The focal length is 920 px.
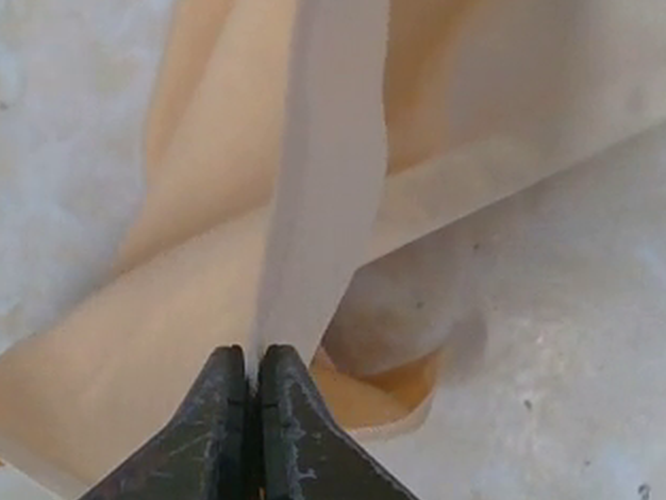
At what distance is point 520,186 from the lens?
0.964 feet

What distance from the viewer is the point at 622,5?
0.897ft

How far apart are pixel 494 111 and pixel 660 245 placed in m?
0.065

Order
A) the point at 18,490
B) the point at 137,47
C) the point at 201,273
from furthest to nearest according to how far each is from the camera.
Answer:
the point at 18,490 > the point at 137,47 > the point at 201,273

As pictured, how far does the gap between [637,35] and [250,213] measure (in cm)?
12.8

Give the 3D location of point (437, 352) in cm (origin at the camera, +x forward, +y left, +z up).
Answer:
(31.7, -3.5, -3.5)

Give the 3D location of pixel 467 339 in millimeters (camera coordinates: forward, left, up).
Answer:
(312, -44, -30)

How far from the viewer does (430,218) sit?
0.967 ft

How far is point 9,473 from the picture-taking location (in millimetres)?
404

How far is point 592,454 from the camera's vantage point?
301 millimetres

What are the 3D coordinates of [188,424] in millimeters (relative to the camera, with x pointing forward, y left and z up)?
(105, 17, -20)

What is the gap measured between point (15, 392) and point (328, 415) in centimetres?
22.5

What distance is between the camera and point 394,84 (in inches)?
11.32

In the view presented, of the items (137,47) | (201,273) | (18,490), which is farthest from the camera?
(18,490)

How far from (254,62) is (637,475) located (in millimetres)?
180

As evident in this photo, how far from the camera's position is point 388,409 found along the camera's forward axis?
31.1 centimetres

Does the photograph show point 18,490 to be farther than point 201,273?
Yes

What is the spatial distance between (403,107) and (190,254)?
0.081 m

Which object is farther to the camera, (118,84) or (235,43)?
(118,84)

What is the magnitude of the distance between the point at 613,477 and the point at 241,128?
6.47 inches

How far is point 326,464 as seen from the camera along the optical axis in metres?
0.094

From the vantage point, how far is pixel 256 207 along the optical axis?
305 mm
